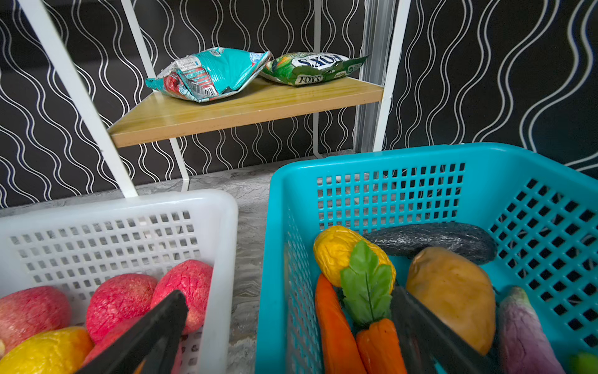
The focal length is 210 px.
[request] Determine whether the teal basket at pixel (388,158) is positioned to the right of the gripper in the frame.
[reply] yes
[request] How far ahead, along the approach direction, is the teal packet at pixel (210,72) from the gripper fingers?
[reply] approximately 21.3 centimeters
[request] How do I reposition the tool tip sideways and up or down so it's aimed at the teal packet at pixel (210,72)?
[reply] left by 8.9 centimeters and up by 8.4 centimeters
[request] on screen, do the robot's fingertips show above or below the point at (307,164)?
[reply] below
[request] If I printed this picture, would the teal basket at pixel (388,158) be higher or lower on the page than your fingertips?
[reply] higher
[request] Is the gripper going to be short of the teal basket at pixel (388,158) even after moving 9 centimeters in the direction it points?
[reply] yes
